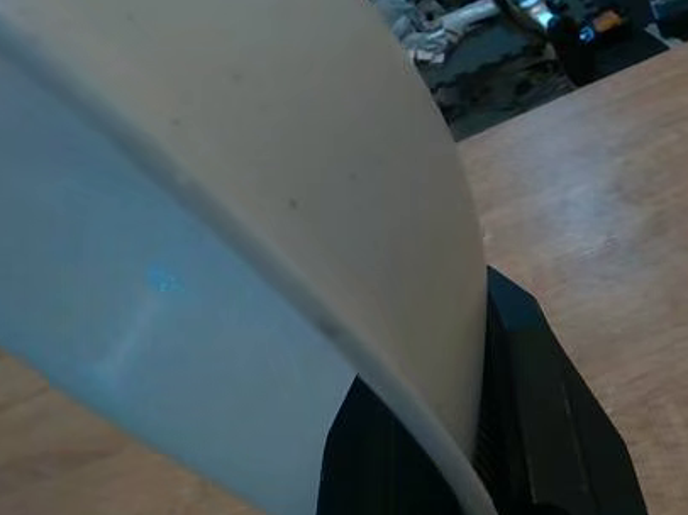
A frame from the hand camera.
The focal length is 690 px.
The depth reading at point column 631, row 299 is 29.4 centimeters.
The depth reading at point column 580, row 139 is 42.4 centimeters.
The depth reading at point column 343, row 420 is 7.3 centimeters.
